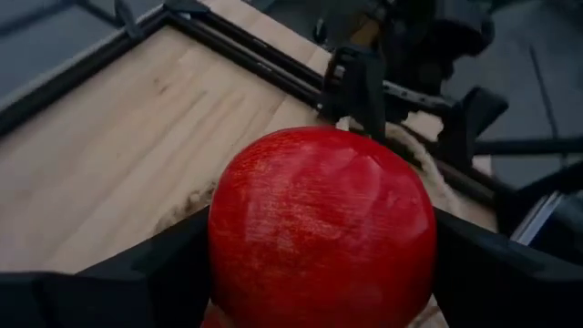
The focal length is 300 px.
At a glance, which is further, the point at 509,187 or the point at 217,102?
the point at 509,187

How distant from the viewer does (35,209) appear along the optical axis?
0.307 meters

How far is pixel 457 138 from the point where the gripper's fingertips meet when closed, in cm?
24.7

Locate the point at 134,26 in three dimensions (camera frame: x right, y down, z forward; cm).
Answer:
(-25.2, -22.1, 46.2)

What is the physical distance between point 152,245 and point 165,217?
0.123 metres

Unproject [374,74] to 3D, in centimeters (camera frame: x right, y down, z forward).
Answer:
(7.8, -8.9, 28.4)

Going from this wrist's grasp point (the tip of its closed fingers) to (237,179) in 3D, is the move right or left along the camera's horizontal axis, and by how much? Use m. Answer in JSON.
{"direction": "left", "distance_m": 0.026}

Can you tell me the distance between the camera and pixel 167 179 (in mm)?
376

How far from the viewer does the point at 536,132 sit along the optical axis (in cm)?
249.7

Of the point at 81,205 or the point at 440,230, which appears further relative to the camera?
the point at 81,205

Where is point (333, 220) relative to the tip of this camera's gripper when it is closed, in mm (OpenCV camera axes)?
(0, -5, -35)

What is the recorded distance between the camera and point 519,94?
273.3 cm

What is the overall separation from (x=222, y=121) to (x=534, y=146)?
471 mm

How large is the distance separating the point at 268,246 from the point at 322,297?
1.8 centimetres

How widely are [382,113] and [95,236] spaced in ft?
1.062

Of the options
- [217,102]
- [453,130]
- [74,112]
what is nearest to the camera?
[453,130]

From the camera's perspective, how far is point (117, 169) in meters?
0.359

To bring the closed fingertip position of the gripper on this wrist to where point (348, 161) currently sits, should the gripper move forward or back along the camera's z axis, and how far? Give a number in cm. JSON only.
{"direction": "back", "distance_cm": 2.8}

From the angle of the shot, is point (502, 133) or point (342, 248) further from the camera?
point (502, 133)

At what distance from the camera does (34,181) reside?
0.319 metres

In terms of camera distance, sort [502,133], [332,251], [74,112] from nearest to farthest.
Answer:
[332,251] → [74,112] → [502,133]

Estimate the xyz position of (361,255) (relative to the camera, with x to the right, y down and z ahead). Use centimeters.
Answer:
(1.7, 2.2, 7.3)

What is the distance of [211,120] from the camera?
0.447 meters

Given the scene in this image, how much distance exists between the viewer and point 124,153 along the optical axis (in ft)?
1.221

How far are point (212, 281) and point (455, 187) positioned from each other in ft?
1.913

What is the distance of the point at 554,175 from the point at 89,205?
2.227 ft

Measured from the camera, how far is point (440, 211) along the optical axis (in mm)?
95
